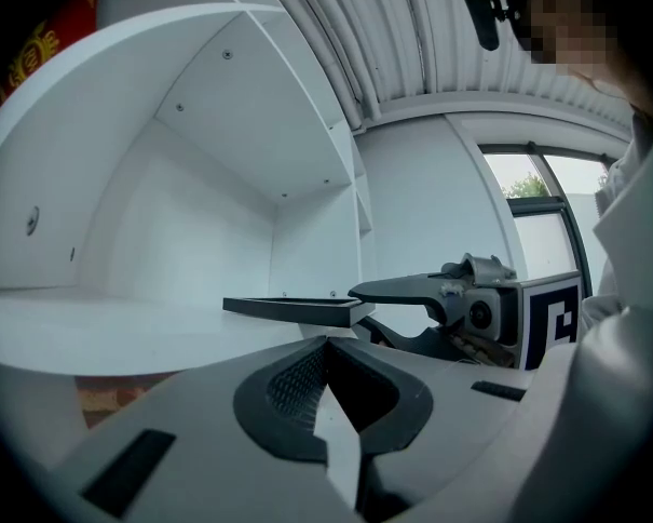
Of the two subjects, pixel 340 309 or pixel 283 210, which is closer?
pixel 340 309

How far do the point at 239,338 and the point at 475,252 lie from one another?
1.117m

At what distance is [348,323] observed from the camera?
11.0 cm

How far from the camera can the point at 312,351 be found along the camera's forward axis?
8.8 cm

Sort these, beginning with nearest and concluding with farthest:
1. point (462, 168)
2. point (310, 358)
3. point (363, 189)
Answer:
point (310, 358), point (363, 189), point (462, 168)

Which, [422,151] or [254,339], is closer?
[254,339]

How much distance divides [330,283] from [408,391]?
0.311 metres

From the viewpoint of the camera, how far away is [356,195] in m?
0.447

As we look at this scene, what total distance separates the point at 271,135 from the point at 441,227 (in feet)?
3.263

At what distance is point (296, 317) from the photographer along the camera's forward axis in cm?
12.6

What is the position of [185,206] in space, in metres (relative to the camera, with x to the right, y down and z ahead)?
(-0.266, -0.103, 0.241)

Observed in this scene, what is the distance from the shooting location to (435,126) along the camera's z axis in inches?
39.81

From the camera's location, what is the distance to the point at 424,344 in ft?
0.455

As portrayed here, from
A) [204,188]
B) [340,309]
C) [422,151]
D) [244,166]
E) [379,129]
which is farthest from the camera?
[379,129]

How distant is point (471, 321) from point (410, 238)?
93.4 centimetres

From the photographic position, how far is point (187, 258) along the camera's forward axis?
0.246m

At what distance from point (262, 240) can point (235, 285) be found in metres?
0.148

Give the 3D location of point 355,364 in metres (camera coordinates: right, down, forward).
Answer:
(0.016, 0.055, 0.078)

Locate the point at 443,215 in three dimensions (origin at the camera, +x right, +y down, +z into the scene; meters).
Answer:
(0.719, -0.283, 0.860)

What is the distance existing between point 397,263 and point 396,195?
481 mm

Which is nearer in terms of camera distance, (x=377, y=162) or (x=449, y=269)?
(x=449, y=269)

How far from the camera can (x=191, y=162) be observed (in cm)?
24.1

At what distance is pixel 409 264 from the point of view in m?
0.881
